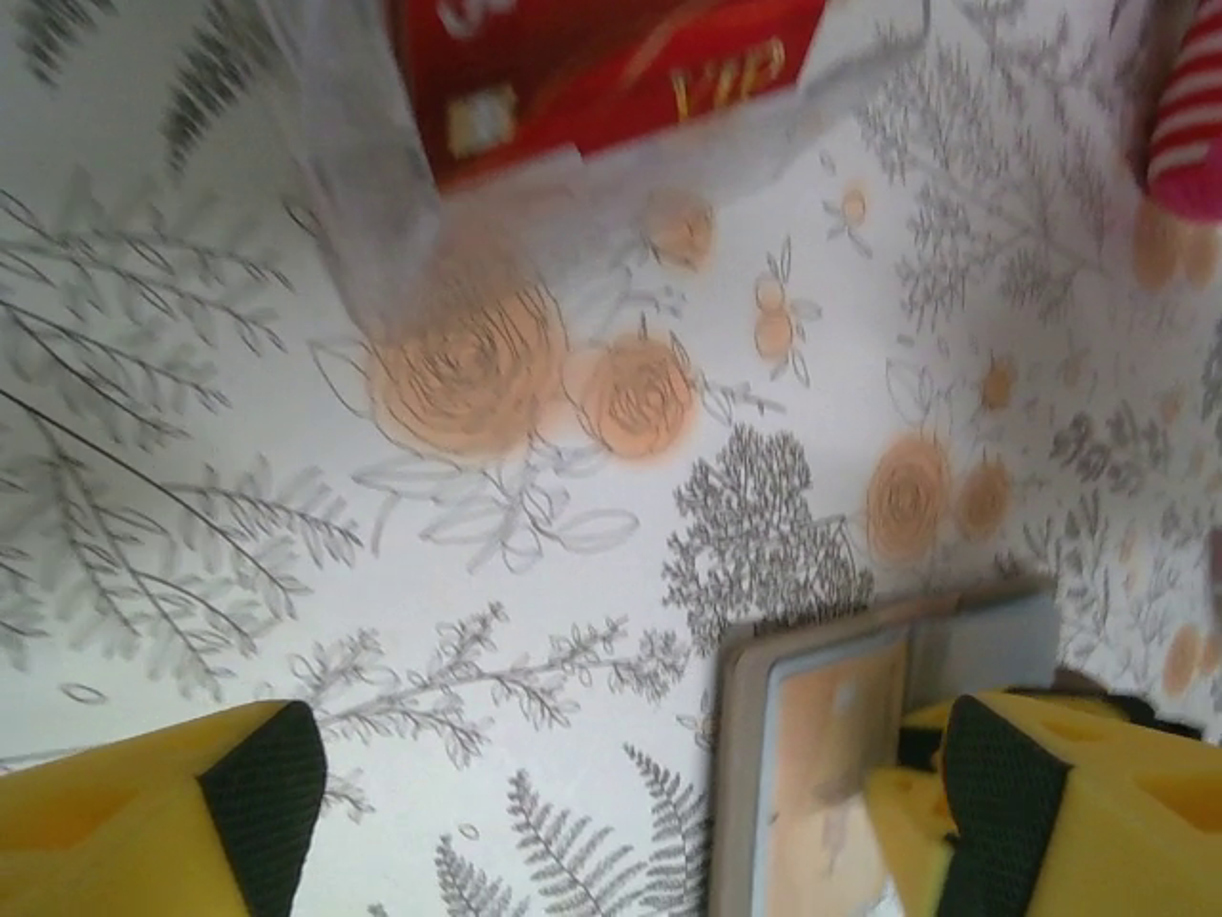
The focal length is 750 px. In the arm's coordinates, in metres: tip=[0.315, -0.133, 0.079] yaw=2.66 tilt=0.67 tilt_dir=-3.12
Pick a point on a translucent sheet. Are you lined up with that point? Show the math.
Translucent sheet: pixel (363, 191)
Going straight down, the gripper lands at: (441, 595)
Gap right in the image ≈ -0.011 m
Gap up in the image ≈ 0.075 m
Image right, in the arm's axes = (cos(yaw), sin(yaw)) = (cos(2.66), sin(2.66)) = (-0.886, 0.463)
Image up, in the arm's axes = (-sin(yaw), cos(yaw)) = (-0.463, -0.886)
Move = gap right · image right + gap up · image up = -0.011 · (-0.886, 0.463) + 0.075 · (-0.463, -0.886) = (-0.025, -0.072) m
Target = tip + move = (0.315, -0.133) + (-0.025, -0.072) = (0.290, -0.205) m
Distance to move = √((-0.025)² + (-0.072)²) = 0.076 m
Lined up (within 0.02 m)? 0.076 ≥ 0.02, so no
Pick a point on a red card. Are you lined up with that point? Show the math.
Red card: pixel (611, 67)
Going straight down, the gripper lands at: (441, 595)
Gap right in the image ≈ 0.018 m
Gap up in the image ≈ 0.091 m
Image right, in the arm's axes = (cos(yaw), sin(yaw)) = (cos(2.66), sin(2.66)) = (-0.886, 0.463)
Image up, in the arm's axes = (-sin(yaw), cos(yaw)) = (-0.463, -0.886)
Move = gap right · image right + gap up · image up = 0.018 · (-0.886, 0.463) + 0.091 · (-0.463, -0.886) = (-0.058, -0.072) m
Target = tip + move = (0.315, -0.133) + (-0.058, -0.072) = (0.257, -0.205) m
Distance to move = √((-0.058)² + (-0.072)²) = 0.092 m
Lined up (within 0.02 m)? 0.092 ≥ 0.02, so no
